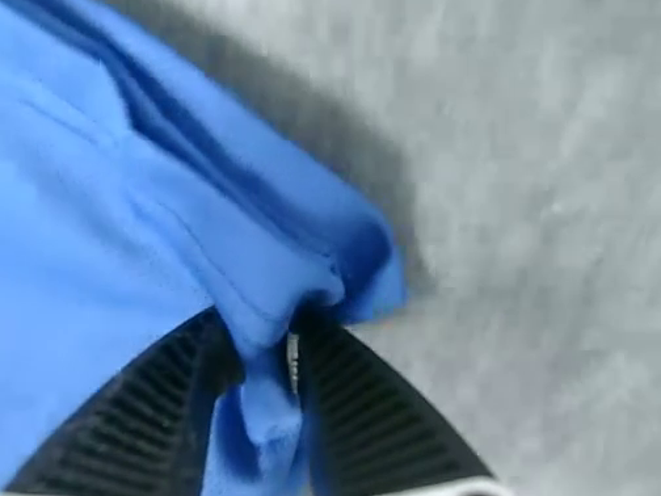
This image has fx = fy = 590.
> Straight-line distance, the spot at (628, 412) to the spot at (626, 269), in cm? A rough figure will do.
~3 centimeters
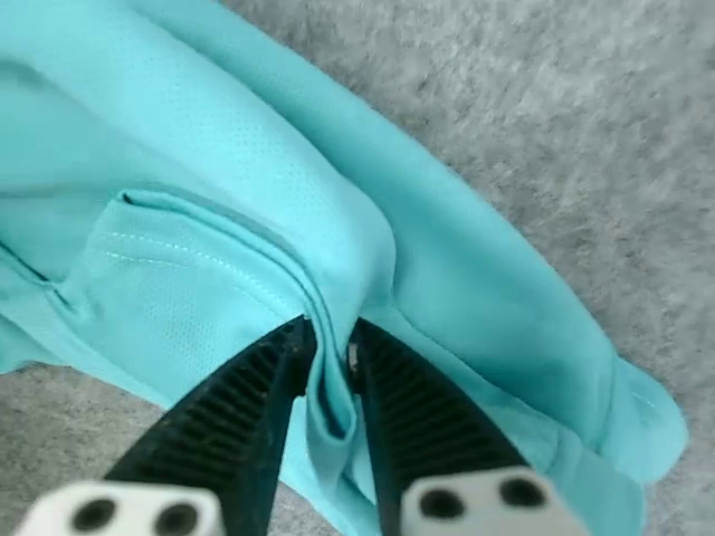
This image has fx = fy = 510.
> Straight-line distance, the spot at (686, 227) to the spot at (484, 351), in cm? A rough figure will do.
~7 centimeters
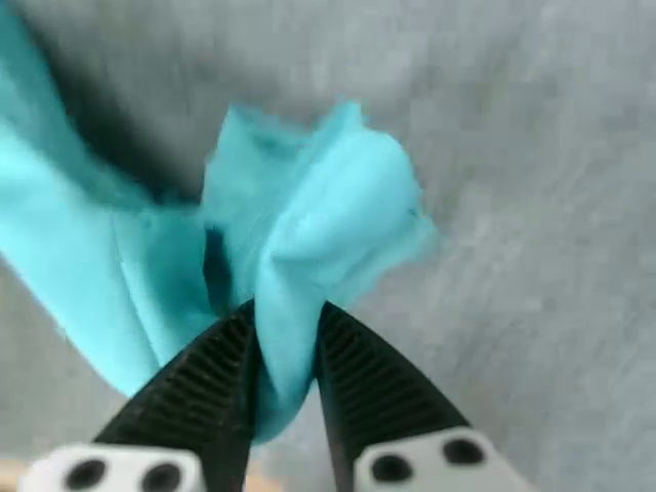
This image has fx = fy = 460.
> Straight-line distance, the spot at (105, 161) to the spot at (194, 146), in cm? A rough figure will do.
~4 centimeters
